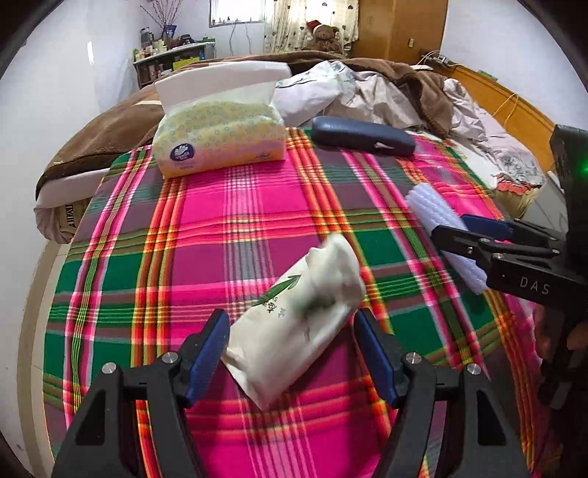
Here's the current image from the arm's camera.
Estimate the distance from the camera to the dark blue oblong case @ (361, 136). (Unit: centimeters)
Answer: 24 cm
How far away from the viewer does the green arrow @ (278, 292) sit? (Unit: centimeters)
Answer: 10 cm
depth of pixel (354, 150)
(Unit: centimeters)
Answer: 25 cm
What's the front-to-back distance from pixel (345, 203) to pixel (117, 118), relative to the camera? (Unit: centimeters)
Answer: 12 cm
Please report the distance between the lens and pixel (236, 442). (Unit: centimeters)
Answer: 9 cm
